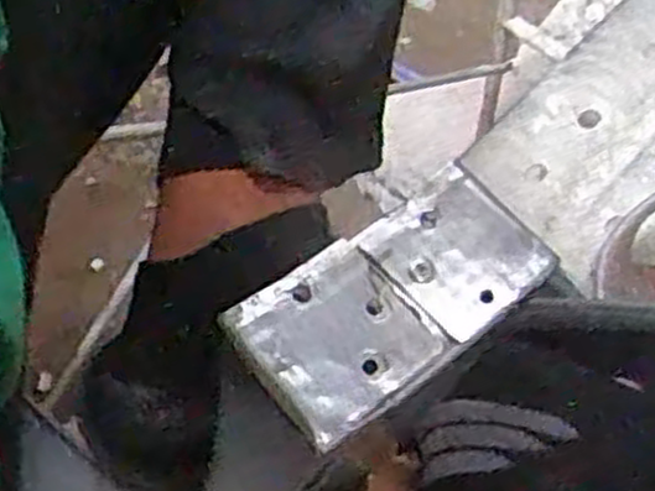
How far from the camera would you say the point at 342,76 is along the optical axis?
46.0cm

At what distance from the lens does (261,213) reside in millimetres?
431

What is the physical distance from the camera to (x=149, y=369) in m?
0.440

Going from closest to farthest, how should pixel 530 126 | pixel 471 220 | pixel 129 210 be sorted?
pixel 471 220
pixel 129 210
pixel 530 126

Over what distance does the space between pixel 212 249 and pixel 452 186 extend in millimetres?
226

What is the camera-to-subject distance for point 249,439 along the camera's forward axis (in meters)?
0.417

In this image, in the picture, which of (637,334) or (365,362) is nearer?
(365,362)

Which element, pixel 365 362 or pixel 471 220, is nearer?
pixel 365 362

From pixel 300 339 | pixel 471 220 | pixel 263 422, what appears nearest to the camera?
pixel 300 339

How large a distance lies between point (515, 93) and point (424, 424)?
2.151 m

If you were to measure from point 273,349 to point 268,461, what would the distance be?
221 millimetres

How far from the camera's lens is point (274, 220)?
1.410 ft

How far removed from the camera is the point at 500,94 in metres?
2.505

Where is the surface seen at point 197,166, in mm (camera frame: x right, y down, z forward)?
(-59, -36, 450)

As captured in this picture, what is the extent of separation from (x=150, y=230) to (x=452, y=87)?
94.18 inches

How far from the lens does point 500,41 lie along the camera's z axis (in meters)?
2.446

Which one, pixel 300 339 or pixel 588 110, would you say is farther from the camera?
pixel 588 110

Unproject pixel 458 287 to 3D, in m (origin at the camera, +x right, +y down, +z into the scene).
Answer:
(0.030, 0.010, 0.216)

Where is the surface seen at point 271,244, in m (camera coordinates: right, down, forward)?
(-0.024, 0.000, 0.427)

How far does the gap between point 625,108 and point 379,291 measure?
1.596 ft

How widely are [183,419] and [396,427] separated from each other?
10.2 cm

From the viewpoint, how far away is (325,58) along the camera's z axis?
1.500 ft

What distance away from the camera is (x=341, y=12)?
0.461m
